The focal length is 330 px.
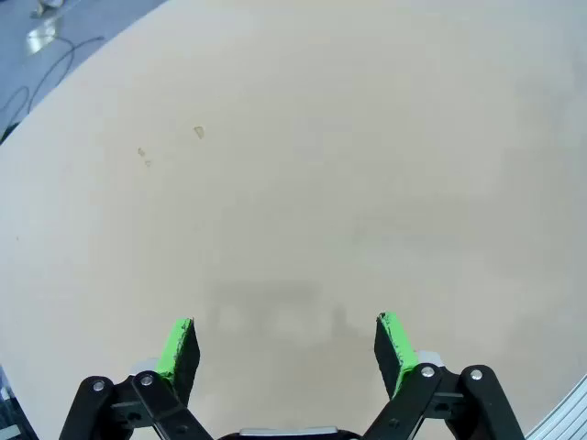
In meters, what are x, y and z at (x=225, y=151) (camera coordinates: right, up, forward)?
(-0.051, 0.063, 0.268)

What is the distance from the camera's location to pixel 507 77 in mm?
256

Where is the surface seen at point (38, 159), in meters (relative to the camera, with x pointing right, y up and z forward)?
(-0.269, 0.073, 0.287)

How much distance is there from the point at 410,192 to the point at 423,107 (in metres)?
0.08

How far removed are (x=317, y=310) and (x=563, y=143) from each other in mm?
293

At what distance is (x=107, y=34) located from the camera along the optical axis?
4.651 feet

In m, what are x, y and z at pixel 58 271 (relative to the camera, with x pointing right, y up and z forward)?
(-0.220, -0.043, 0.266)

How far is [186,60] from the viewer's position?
28.5cm

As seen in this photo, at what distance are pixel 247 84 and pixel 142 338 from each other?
236mm

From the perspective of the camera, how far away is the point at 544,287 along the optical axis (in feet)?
0.74

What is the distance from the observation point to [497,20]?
10.45 inches

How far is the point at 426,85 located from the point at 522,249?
0.545 ft

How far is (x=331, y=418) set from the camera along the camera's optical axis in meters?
0.22

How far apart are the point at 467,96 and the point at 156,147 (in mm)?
285

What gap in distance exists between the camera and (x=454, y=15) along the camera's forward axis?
0.27 meters

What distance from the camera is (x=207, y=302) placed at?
0.821 feet

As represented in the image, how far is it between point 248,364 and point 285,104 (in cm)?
21.3

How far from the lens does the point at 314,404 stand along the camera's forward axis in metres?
0.23
